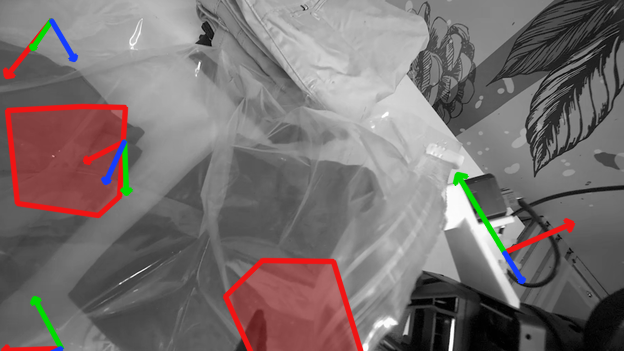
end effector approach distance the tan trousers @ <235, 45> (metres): 0.31
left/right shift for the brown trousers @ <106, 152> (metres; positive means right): -0.21
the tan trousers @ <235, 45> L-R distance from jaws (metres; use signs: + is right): -0.08
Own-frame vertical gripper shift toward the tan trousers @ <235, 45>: up
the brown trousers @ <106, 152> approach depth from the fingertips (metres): 0.19
